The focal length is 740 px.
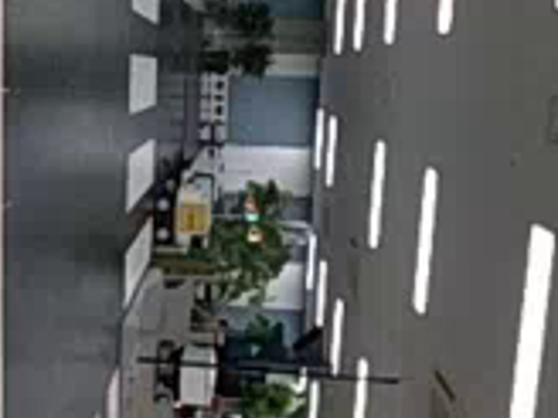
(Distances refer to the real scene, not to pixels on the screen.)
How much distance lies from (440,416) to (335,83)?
3617 mm

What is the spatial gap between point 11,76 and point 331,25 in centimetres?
555.5

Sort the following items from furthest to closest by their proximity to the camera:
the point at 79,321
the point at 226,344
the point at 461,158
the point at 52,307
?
the point at 226,344 → the point at 461,158 → the point at 79,321 → the point at 52,307

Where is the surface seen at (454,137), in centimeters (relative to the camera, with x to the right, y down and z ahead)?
(134.0, -57.3, 614.2)

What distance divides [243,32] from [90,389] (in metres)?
4.638

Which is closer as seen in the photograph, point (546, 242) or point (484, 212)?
point (546, 242)

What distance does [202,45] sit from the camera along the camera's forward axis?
8.313 m

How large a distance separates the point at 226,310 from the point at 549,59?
15.199 feet

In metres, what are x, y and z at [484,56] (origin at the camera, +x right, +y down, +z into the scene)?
(1.411, -1.087, 5.485)

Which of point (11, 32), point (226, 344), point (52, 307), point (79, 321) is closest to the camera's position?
point (11, 32)

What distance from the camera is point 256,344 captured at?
7665 millimetres

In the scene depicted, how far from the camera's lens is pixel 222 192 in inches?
320.74

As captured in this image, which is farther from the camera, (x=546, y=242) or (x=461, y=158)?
(x=461, y=158)

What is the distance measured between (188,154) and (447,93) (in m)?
2.937

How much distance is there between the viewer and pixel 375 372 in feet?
25.791

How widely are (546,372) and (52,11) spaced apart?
3290mm

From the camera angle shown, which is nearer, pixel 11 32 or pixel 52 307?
pixel 11 32

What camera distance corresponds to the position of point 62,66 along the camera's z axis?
13.407 feet

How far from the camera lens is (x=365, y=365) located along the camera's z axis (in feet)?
25.800

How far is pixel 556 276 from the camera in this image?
13.824 feet

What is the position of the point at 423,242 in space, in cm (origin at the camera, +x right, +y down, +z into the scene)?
(121.5, 28.9, 679.5)

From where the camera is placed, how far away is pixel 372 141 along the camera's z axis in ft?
26.524

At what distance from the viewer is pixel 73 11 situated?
4.198m
